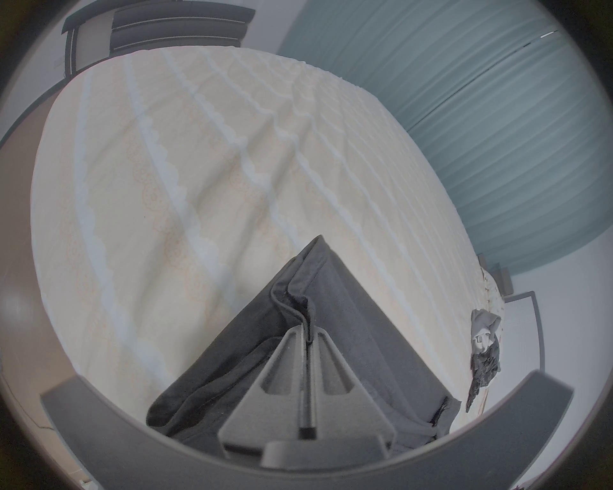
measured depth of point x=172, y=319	3.3 in
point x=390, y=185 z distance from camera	12.3 in
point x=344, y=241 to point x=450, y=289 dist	15.4 in
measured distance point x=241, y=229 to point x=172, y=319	3.3 in
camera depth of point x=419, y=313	9.0 in
